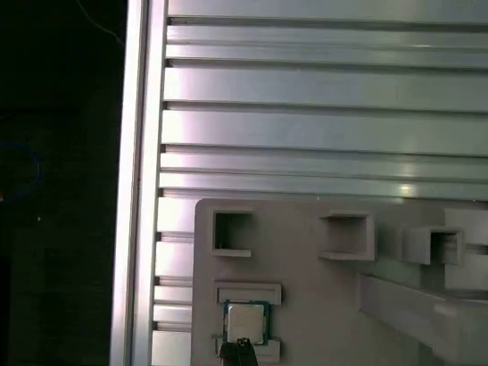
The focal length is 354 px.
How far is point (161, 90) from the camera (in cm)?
32.3
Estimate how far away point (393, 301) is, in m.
0.242
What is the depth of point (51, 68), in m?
1.206
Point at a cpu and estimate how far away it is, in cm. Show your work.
Position in the image: (244, 320)
Edge pixels: (224, 321), (268, 323)
Apparent span = √((268 − 224)² + (323 − 321)²) = 44 px
Real span ≈ 3.6 cm
Depth = focal length × real span / apparent span = 354 × 3.6 / 44 = 29.0 cm
